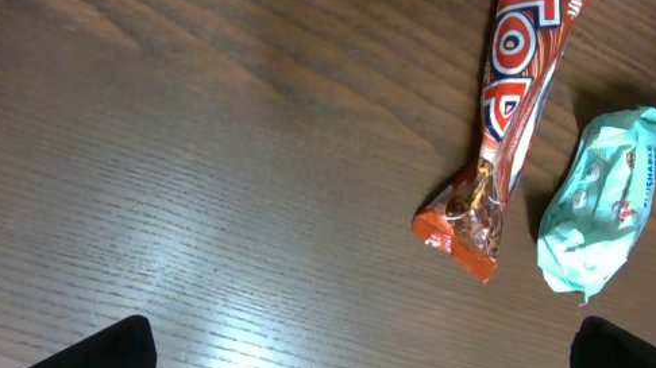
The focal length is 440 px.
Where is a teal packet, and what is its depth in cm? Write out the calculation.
Location: (594, 220)
Edges: (559, 291), (648, 108)
Apparent size = √((648 - 559)² + (291 - 108)²) = 203 px
Real size ≈ 11.3 cm
Distance = focal length · real size / apparent size = 440 · 11.3 / 203 = 24.5 cm
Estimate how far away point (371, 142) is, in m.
0.24
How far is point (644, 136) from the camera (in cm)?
22.8
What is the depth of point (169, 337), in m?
0.25
